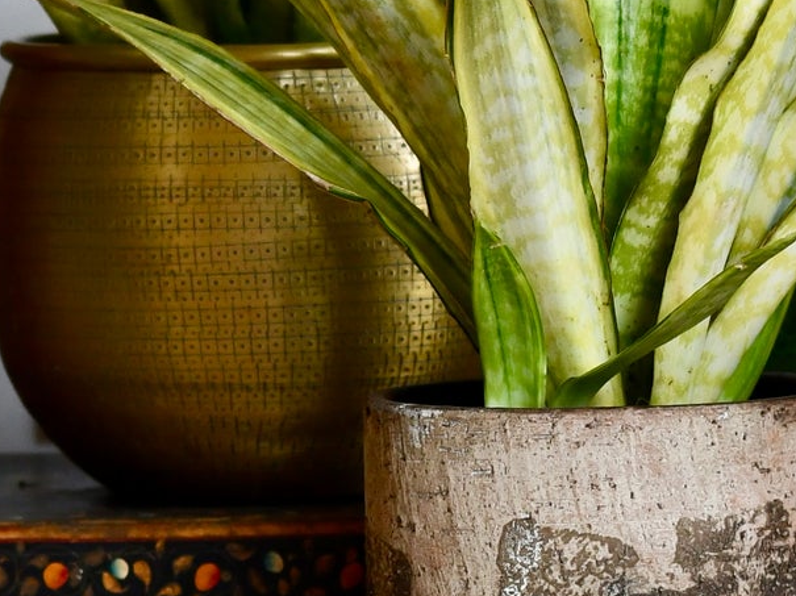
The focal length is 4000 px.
<question>What is the direct line distance between the hammered brass pot at pixel <195, 280> and the spot at <533, 432>?</question>
<answer>0.17 m.</answer>
<question>Looking at this photo, what's the depth of the spot at <66, 104>?</question>
<answer>1.31 m.</answer>
<question>Measure the spot at <66, 104> to the spot at <276, 557>, straight line.</question>
<answer>0.17 m.</answer>
<question>Where along the depth axis is the spot at <276, 557>, counting from the camera?</question>
<answer>1.27 m.</answer>
<question>From this vantage point, how far off is the hammered brass pot at pixel <195, 280>?</question>
<answer>1.29 m.</answer>
<question>How much distance separates the camera from the spot at <533, 432>?</question>
<answer>1.16 m.</answer>
<question>Can you tell how far the spot at <546, 266> is from the camera?</question>
<answer>1.18 m.</answer>
